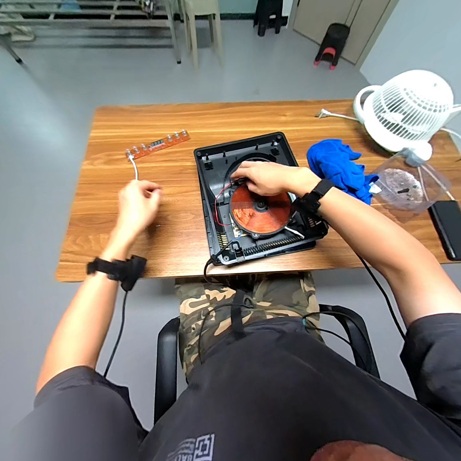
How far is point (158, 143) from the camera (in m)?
0.610
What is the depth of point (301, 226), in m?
0.508
